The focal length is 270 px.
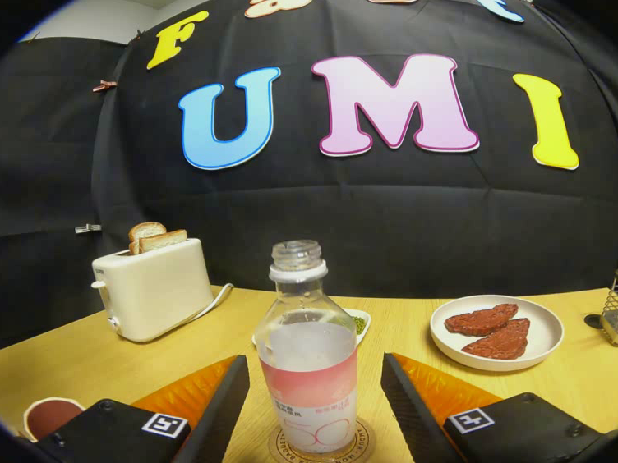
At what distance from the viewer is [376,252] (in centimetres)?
53.0

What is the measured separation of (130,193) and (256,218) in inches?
21.27

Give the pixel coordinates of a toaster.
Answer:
[153, 289]

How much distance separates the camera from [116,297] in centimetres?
33.7

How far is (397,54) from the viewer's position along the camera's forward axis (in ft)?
1.498

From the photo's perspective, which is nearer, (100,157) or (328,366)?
(328,366)

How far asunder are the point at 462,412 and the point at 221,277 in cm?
67.7

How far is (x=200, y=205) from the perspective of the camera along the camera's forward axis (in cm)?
66.5

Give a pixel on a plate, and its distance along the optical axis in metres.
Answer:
(496, 332), 0.272 metres

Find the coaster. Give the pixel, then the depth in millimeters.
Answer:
(320, 451), 122 millimeters

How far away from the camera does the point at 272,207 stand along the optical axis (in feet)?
1.940

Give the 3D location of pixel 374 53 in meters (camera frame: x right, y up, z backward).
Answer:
(0.142, 0.472, -0.472)

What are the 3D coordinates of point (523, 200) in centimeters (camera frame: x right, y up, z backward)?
(43.4, 8.3, -42.0)

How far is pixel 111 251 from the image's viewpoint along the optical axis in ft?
2.714

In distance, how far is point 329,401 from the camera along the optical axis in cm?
11.5

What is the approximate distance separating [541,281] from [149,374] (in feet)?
2.468

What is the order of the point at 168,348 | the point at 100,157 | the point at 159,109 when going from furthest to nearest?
the point at 100,157 → the point at 159,109 → the point at 168,348

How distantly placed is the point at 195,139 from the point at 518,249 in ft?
2.742

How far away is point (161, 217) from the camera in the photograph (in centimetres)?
72.8

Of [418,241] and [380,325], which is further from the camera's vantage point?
[418,241]

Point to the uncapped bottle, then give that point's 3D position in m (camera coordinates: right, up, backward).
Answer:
(311, 355), at (0.001, -0.065, -0.112)
